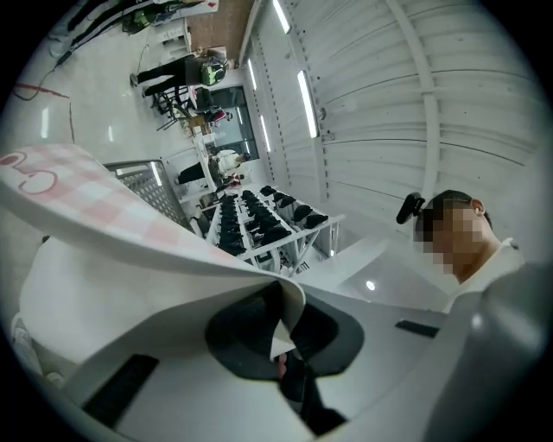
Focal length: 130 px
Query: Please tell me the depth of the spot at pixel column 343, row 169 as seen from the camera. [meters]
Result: 2.076m
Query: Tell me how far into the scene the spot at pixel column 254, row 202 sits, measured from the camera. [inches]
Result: 80.2in
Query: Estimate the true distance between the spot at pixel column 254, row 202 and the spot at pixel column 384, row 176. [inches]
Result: 76.4in
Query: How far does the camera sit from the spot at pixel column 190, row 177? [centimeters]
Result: 215.4cm
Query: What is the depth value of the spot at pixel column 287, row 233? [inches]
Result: 45.1in
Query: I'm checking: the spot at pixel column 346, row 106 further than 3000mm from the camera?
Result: no
